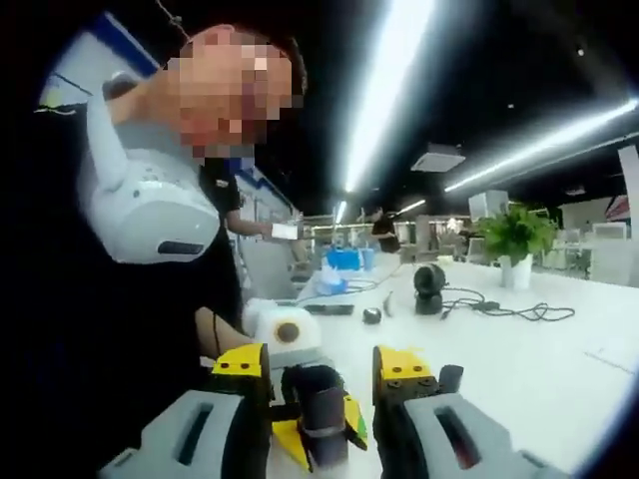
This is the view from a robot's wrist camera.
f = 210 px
(1) The spot at pixel [426, 373] or the spot at pixel [438, 339]: which one is farther away from the camera? Answer in a sentence.
Solution: Between the spot at pixel [426, 373] and the spot at pixel [438, 339], the one lying at greater depth is the spot at pixel [438, 339].
(2) does the spot at pixel [347, 295] sit further than 50 cm away from the lens
Reply YES or NO.
Solution: YES
(3) I'd like to know the distance between the spot at pixel [447, 104] and the spot at pixel [426, 373]. Answer in a sentence.
Solution: The straight-line distance between the spot at pixel [447, 104] and the spot at pixel [426, 373] is 296.0 cm.
(4) Between the spot at pixel [484, 362] and the spot at pixel [493, 308], what's the distance? Answer in a sentence.
Solution: The segment joining the spot at pixel [484, 362] and the spot at pixel [493, 308] has a length of 27.6 cm.
(5) What's the camera's distance to the spot at pixel [493, 308]? Answer in a sentence.
Solution: The depth of the spot at pixel [493, 308] is 43.3 cm.
(6) How far apart, point to point, are the spot at pixel [327, 126] and the spot at pixel [347, 295]? Answer in a sentence.
Solution: The spot at pixel [327, 126] and the spot at pixel [347, 295] are 265.4 cm apart.
(7) How far does the spot at pixel [484, 362] lie from the point of view of this shot? Answer in a sentence.
Solution: From the lens, the spot at pixel [484, 362] is about 23.8 cm away.
